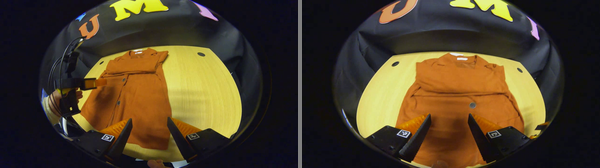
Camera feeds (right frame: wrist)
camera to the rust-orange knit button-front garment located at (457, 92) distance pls About 0.208 meters.
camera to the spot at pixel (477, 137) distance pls About 0.076 meters.
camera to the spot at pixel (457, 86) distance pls About 0.210 meters.
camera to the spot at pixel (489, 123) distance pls About 0.088 meters.
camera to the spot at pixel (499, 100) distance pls About 0.191 meters.
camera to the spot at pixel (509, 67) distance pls About 0.354 meters.
